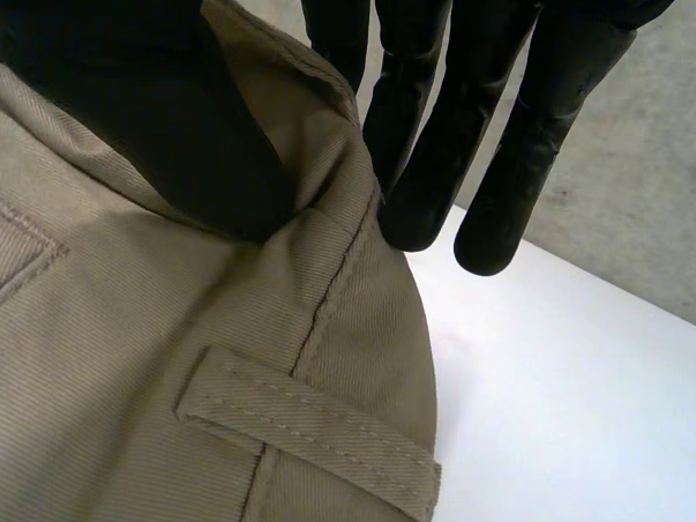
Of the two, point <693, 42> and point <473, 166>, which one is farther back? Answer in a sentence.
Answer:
Of point <693, 42> and point <473, 166>, the one farther from the camera is point <473, 166>.
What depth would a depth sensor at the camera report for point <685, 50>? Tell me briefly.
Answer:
Point <685, 50> appears at a camera distance of 49.1 cm.
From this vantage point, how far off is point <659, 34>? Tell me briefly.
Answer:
The distance from the camera to point <659, 34> is 49.7 cm.
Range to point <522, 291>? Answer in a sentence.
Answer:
As far as I can tell, point <522, 291> is 47.3 cm from the camera.
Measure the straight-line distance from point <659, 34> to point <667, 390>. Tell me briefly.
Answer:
The distance of point <659, 34> from point <667, 390> is about 38.0 cm.
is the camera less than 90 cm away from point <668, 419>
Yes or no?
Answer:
yes
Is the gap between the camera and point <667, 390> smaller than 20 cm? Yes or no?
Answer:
no
